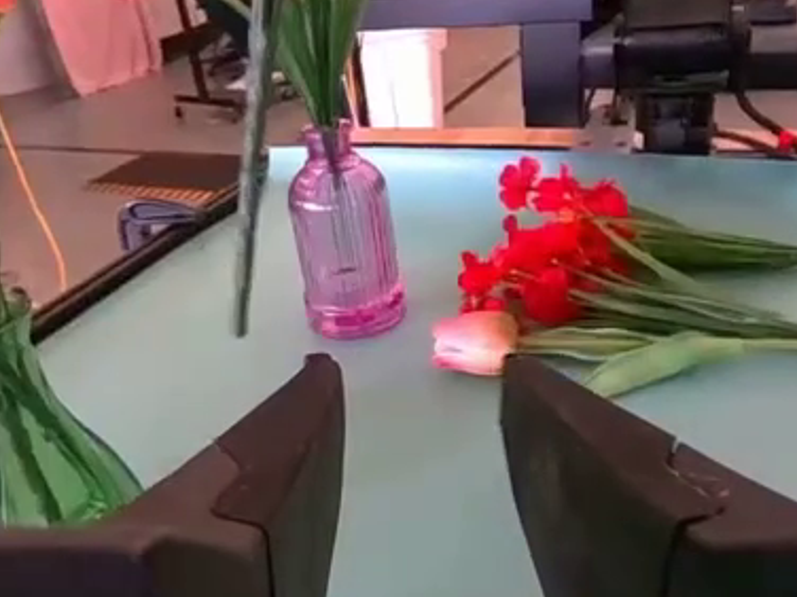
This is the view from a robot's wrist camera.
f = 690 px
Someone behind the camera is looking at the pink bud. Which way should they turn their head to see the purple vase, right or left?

Left

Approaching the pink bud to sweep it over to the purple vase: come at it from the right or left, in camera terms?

Right

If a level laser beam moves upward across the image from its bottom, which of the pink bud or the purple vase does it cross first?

The pink bud

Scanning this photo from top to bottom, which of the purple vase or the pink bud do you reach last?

The pink bud

